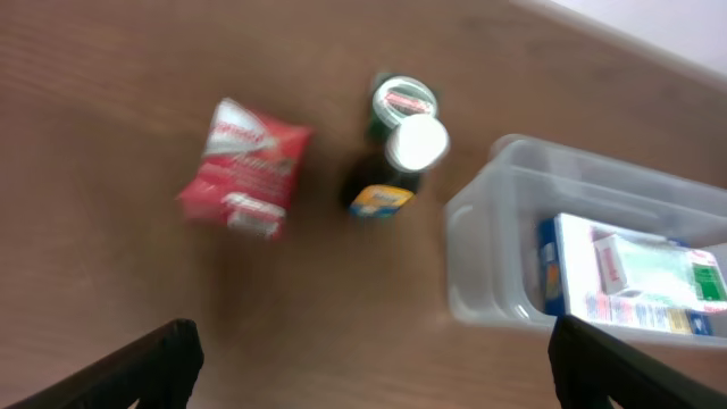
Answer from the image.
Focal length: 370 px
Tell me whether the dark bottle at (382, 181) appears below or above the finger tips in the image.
Above.
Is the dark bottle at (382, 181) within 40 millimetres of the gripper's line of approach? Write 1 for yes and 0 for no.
1
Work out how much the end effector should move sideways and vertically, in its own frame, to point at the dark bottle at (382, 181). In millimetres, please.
Right: 11 millimetres, down: 23 millimetres.
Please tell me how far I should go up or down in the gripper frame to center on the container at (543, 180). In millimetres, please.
Down: 44 millimetres.
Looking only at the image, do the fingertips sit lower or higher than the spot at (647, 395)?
Higher.
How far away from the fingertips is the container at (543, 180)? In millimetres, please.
Approximately 265 millimetres.
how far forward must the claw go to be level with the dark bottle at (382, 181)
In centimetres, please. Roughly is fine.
Approx. 16 centimetres.
